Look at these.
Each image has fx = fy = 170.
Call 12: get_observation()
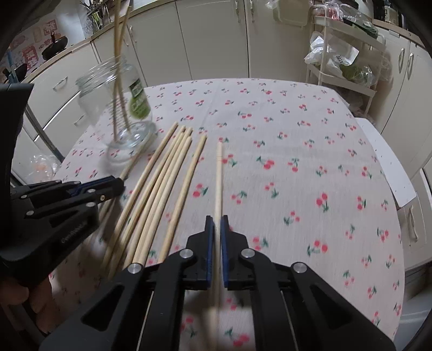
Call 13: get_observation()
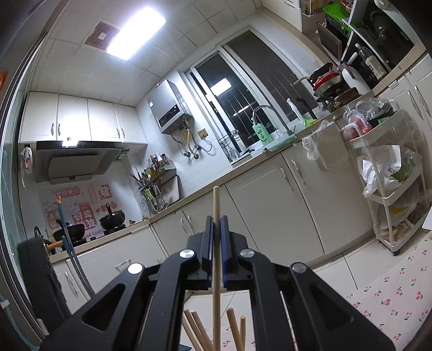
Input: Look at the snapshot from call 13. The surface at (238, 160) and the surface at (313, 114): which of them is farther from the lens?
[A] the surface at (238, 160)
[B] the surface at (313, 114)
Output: [A]
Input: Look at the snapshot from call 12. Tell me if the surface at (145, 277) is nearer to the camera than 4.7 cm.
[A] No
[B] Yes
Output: [A]
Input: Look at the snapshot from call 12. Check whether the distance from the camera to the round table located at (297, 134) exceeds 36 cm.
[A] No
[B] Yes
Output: [A]
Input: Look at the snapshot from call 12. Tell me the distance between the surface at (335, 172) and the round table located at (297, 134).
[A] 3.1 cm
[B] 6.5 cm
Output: [B]
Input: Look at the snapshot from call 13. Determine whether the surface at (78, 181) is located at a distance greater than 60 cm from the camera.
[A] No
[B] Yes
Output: [B]
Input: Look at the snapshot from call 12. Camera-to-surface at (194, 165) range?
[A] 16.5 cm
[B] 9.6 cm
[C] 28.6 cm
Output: [A]
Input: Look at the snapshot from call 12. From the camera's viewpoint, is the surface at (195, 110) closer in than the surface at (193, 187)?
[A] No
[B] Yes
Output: [A]
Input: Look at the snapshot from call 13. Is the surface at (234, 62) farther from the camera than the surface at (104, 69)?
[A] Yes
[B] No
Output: [A]
